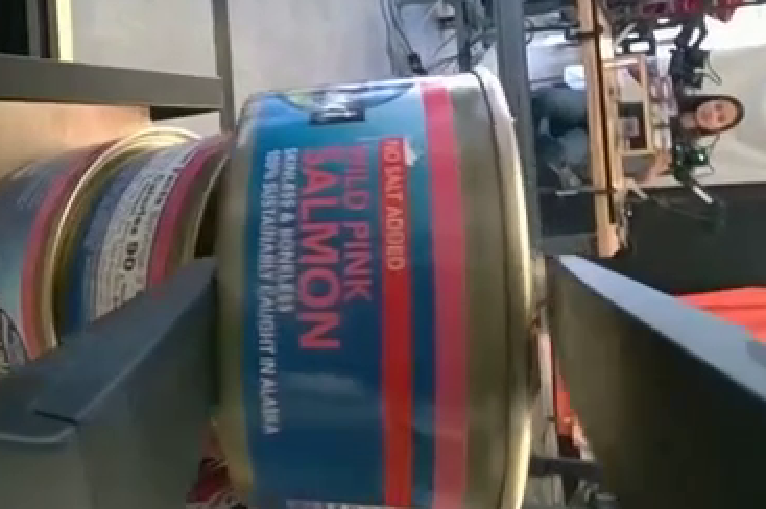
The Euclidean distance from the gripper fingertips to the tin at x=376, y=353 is 0.014 m.
